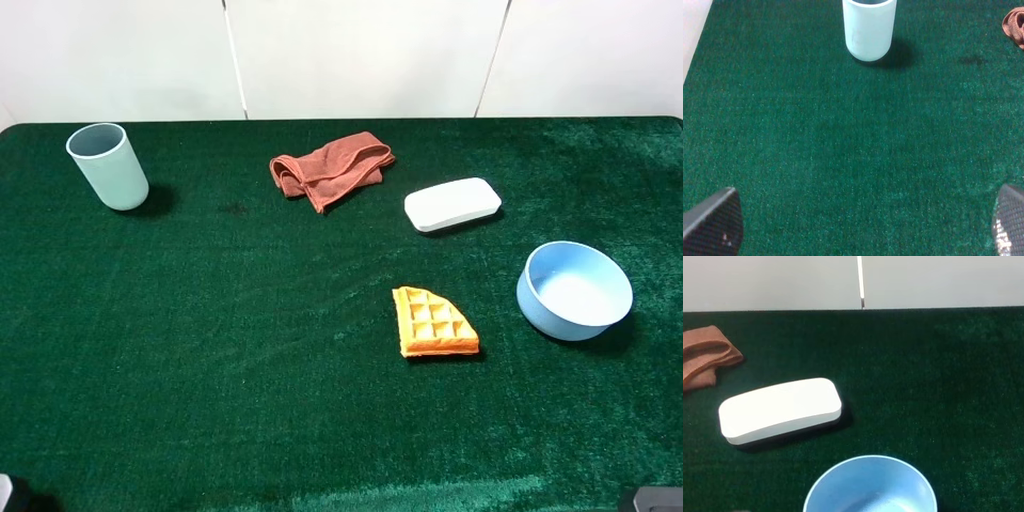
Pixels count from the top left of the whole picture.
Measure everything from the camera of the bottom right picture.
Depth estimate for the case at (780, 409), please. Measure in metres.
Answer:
0.482 m or so.
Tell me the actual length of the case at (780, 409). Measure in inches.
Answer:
About 5.3 in, I think.
